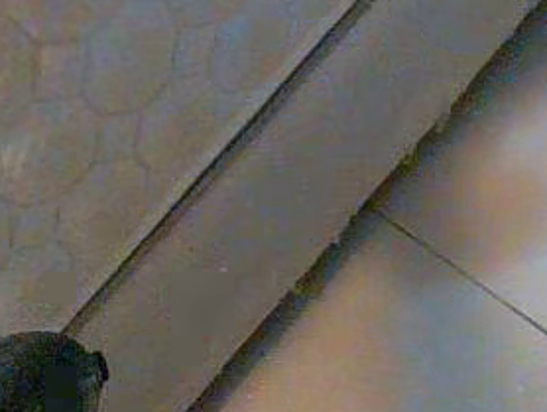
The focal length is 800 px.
Input: Give the depth of the spot at pixel x=63, y=46 relative to the camera.
Output: 386 mm
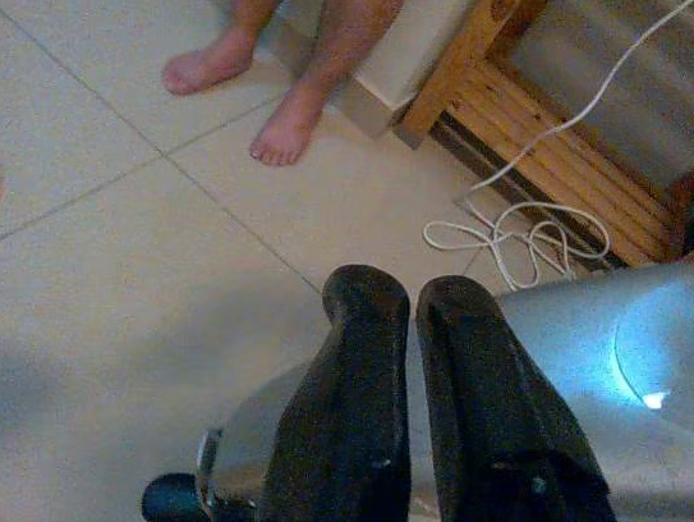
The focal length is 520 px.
Input: Give the depth of the spot at pixel x=275, y=105 relative to the camera.
Output: 1062 mm
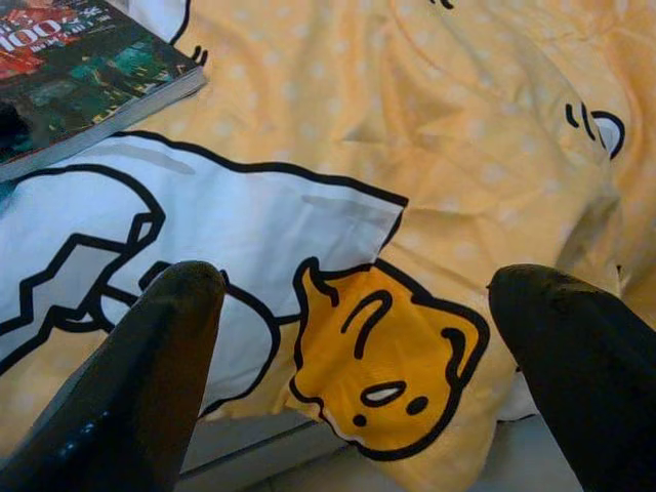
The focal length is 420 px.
Input: Give the depth of the spot at pixel x=141, y=202 relative to the camera.
Output: 227 mm
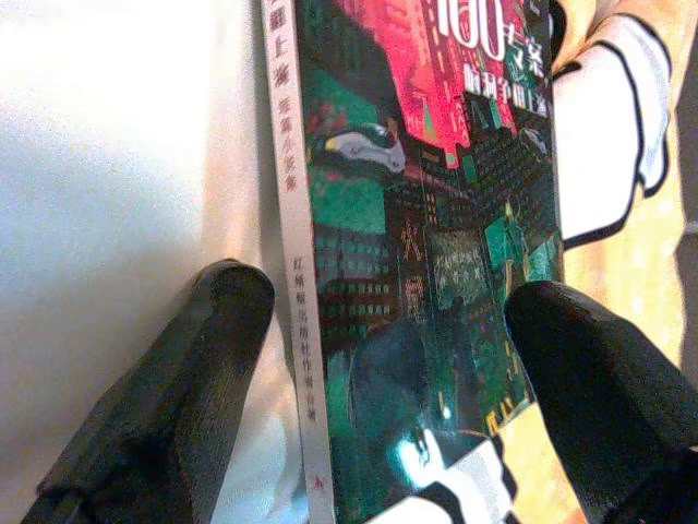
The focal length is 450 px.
Input: Give the depth of the spot at pixel x=624, y=365 relative to the camera.
Output: 65 mm
